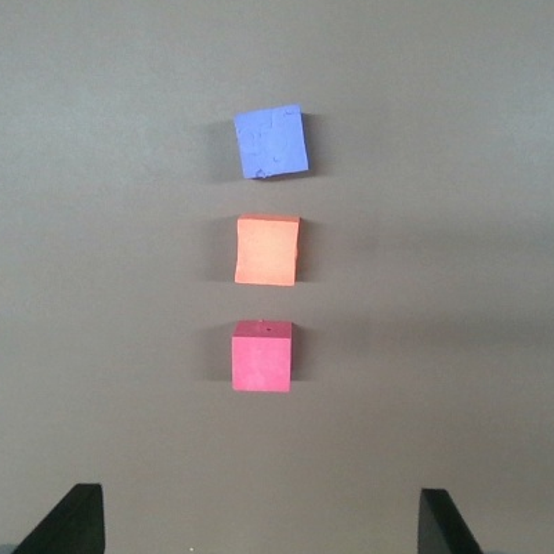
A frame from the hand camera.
The TCP, moving up or down in the tool frame to center on the orange block seen at (268,235), needs to go 109 millimetres up.
Along the gripper's pointing direction, the purple-blue block seen at (271,131) lies ahead of the fingertips by 347 millimetres.
In the gripper's forward direction, the gap from the tips to the orange block seen at (268,235) measures 365 millimetres.
